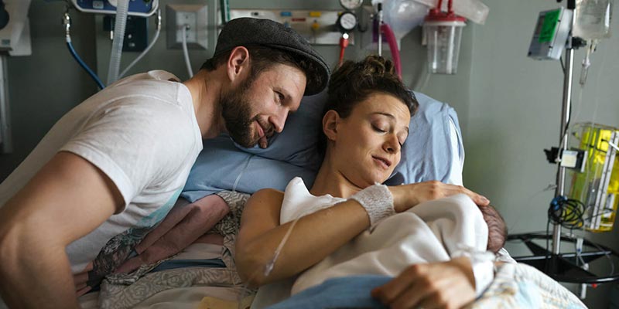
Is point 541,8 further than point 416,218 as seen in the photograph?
Yes

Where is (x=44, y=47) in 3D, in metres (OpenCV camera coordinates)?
(-1.11, -0.45, 2.34)

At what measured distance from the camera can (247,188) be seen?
172 cm

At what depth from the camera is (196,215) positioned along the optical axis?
5.18 ft

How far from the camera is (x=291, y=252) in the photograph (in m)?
1.17

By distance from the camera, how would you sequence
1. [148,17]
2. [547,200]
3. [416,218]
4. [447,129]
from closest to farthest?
[416,218]
[447,129]
[148,17]
[547,200]

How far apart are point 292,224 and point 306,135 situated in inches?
27.0

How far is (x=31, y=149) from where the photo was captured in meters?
2.40

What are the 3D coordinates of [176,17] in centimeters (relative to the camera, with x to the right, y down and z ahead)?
(-55, -56, 229)

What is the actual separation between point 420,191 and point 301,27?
121 cm

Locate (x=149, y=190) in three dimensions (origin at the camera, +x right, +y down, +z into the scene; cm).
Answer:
(-40, 9, 139)

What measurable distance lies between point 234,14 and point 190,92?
0.85m

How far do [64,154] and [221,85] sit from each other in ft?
2.08

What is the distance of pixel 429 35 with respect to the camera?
7.82ft

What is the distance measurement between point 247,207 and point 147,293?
36 cm

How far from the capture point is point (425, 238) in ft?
3.52

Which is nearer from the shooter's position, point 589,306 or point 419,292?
point 419,292

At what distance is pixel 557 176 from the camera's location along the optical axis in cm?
228

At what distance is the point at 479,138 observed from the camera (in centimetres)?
262

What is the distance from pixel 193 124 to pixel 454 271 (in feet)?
2.50

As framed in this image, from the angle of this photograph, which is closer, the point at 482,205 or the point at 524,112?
the point at 482,205

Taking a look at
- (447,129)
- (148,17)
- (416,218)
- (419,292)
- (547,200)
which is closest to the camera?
(419,292)

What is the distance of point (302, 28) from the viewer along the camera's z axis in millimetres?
2363
